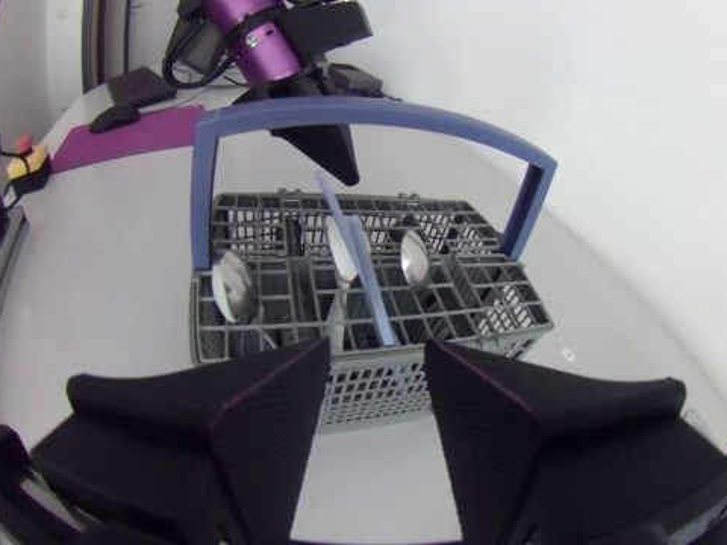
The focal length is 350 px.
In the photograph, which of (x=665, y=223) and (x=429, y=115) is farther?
(x=665, y=223)

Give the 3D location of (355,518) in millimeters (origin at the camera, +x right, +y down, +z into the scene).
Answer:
(-8, 175, 200)

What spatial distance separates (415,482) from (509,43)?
788 mm

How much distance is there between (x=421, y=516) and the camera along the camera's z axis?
0.205m

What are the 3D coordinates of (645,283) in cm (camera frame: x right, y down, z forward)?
(48.8, 2.7, 45.1)

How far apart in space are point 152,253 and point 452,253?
0.323 metres

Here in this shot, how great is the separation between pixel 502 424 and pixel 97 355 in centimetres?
32.7

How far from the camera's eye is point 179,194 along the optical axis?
43.0 centimetres

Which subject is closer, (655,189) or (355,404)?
(355,404)

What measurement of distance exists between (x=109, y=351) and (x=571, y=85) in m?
0.787

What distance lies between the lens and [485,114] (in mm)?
694

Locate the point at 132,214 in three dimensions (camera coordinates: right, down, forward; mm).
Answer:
(-310, -73, 381)

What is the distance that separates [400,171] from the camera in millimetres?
592

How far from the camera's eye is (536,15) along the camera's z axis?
489 mm

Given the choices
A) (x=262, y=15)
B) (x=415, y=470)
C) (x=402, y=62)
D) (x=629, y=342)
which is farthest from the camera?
(x=402, y=62)

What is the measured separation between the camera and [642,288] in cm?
45.8

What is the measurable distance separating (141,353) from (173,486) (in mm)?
277

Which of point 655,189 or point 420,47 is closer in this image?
point 655,189

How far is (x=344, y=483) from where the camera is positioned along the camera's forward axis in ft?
0.718

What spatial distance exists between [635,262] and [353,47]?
117.7 cm

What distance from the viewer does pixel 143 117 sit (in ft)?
1.987

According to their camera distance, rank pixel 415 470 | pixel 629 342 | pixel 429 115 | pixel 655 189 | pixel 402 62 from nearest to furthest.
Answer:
1. pixel 429 115
2. pixel 415 470
3. pixel 629 342
4. pixel 655 189
5. pixel 402 62

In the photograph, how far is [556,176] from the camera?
57.8cm
